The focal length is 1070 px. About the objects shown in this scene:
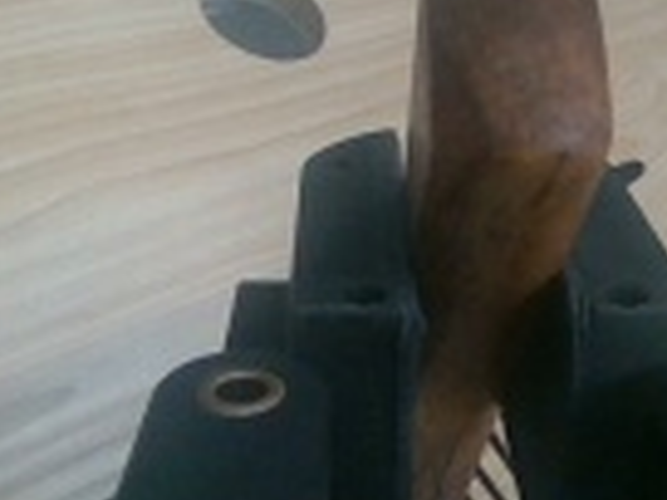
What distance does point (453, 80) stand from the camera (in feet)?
0.26

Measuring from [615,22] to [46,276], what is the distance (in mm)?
303

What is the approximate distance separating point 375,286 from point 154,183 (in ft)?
0.84

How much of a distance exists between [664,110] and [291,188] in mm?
197

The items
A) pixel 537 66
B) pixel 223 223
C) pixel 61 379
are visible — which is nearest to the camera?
pixel 537 66

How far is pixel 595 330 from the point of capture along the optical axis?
7.9 centimetres

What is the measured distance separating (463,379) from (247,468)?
3.3 centimetres

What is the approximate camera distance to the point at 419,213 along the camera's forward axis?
85mm

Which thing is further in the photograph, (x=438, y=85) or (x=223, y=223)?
(x=223, y=223)

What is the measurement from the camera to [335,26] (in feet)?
1.33

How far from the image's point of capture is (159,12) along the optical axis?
0.37m

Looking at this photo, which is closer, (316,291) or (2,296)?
(316,291)

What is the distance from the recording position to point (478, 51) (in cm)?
7.7

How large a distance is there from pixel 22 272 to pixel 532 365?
0.758 feet

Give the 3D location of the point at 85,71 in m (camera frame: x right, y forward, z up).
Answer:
(-0.080, 0.345, 0.058)

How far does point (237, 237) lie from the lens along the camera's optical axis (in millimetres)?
330

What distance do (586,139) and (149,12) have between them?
1.041ft

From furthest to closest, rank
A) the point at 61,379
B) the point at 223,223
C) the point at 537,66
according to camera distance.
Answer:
the point at 223,223
the point at 61,379
the point at 537,66

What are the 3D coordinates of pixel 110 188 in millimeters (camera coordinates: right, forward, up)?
(-67, 322, 19)

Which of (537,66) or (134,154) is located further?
(134,154)

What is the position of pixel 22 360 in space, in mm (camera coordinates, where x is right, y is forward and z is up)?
(-81, 280, -28)

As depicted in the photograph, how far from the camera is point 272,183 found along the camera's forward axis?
13.72 inches

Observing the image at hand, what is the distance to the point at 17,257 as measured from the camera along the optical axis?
29.7 centimetres
